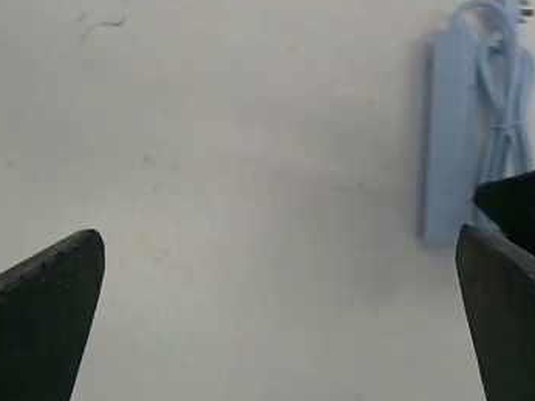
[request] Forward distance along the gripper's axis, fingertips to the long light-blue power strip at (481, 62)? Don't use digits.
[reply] Thirty centimetres.
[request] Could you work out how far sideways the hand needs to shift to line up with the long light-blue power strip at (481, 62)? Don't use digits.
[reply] Right: fifteen centimetres.
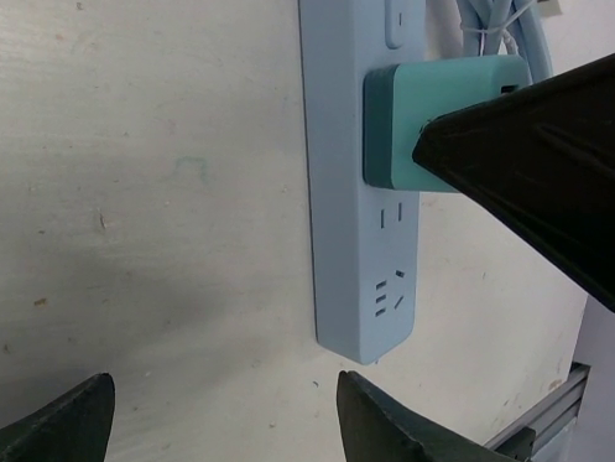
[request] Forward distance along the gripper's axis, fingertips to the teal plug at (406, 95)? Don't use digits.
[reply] Seven centimetres.
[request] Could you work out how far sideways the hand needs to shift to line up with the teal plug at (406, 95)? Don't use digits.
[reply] Right: six centimetres.
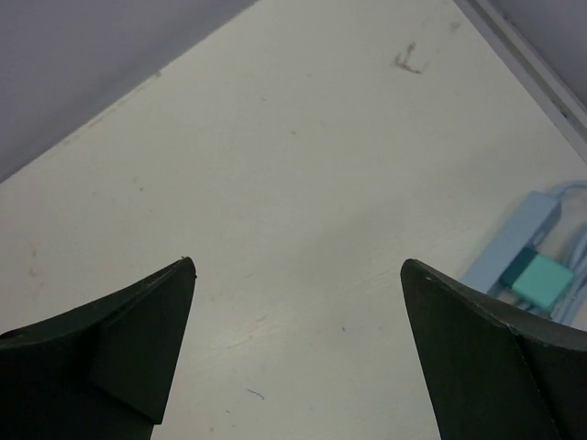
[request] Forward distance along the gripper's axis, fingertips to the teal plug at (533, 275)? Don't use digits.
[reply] Nine centimetres.
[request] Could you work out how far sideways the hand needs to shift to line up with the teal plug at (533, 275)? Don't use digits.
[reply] Right: twenty-two centimetres.
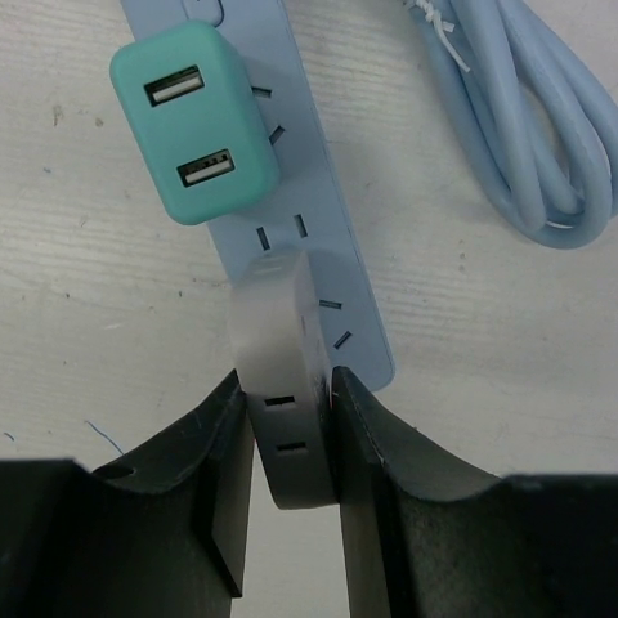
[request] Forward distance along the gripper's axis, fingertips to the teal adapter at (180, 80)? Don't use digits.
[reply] Three centimetres.
